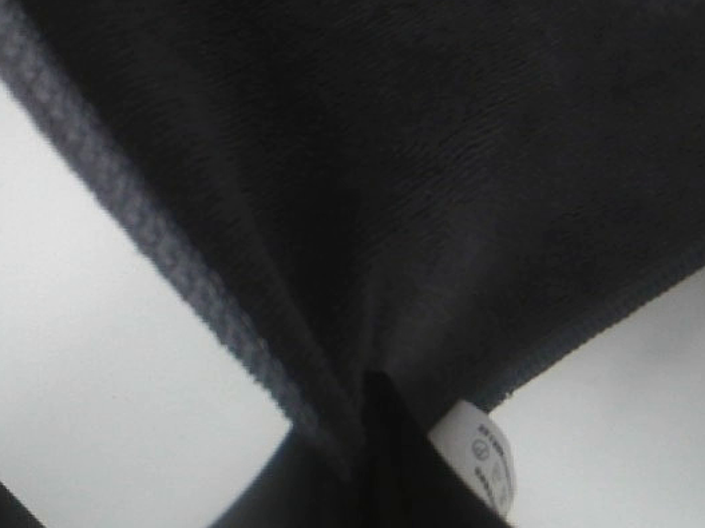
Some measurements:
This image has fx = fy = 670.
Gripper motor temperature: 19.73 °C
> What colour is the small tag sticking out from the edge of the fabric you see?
The tag is white with dark printing on it.
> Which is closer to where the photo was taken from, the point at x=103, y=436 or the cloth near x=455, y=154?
cloth near x=455, y=154
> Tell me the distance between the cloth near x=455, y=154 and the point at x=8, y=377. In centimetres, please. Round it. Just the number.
19
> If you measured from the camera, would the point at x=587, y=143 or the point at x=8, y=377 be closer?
point at x=587, y=143
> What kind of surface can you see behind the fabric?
A plain, pale surface
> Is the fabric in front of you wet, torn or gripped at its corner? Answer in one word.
Gripped
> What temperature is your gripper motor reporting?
My gripper motor is reporting 19.73 °C.
